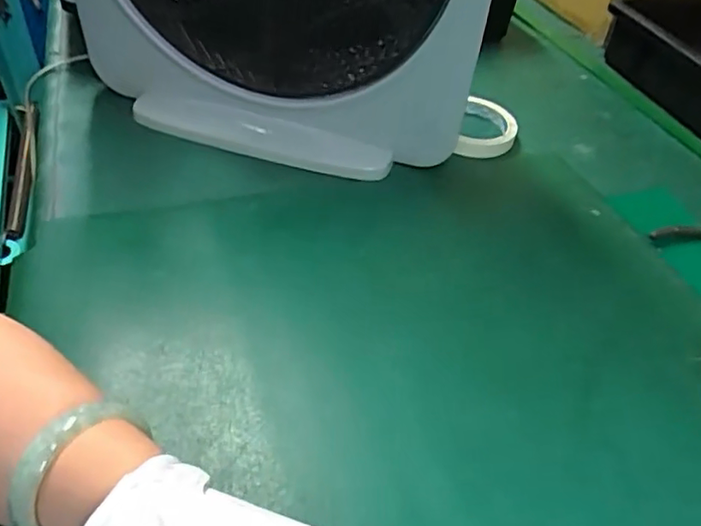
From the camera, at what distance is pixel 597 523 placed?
32.8cm

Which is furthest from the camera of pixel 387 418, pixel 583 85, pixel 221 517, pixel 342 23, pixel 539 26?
pixel 539 26

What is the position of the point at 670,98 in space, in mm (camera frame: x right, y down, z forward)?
(398, -204, 714)

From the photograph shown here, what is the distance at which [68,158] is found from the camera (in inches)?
20.00

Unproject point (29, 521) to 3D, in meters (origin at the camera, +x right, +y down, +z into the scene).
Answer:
(-0.141, 0.113, 0.261)

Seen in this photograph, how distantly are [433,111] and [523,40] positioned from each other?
36.6 centimetres

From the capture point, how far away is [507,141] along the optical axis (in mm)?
590

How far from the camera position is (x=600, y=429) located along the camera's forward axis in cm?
37.4

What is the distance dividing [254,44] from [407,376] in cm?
32.7

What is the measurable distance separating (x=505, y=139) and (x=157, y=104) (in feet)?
1.146

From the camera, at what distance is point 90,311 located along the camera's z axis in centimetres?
42.8

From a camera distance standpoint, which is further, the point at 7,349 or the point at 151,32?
the point at 151,32

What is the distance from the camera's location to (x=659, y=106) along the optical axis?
709mm

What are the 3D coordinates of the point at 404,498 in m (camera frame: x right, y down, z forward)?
(0.031, 0.134, 0.334)

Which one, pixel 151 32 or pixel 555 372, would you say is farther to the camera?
pixel 151 32

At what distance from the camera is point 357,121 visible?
53.1 centimetres

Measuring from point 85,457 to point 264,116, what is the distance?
369mm

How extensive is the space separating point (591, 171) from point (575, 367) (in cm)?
25.3

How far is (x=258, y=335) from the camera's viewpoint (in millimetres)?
414

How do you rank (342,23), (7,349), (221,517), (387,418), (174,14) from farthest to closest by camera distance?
1. (174,14)
2. (342,23)
3. (387,418)
4. (7,349)
5. (221,517)

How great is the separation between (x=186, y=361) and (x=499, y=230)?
271 millimetres

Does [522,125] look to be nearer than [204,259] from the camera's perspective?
No

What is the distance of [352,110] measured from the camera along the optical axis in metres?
0.525
